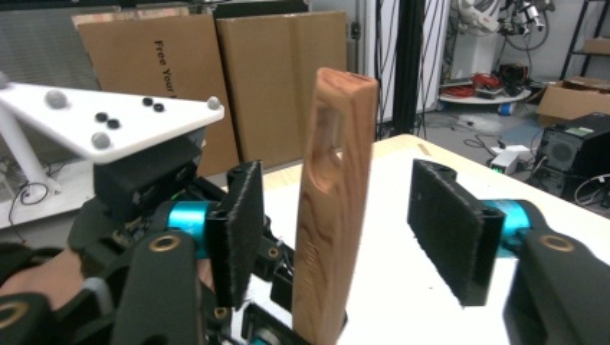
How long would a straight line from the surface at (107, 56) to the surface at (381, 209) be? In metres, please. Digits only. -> 1.58
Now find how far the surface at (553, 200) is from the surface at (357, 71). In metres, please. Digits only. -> 1.77
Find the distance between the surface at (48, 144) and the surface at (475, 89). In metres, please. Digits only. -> 3.34
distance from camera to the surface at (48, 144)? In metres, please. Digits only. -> 2.16
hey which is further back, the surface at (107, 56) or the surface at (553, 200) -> surface at (107, 56)
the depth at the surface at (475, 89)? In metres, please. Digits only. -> 2.68
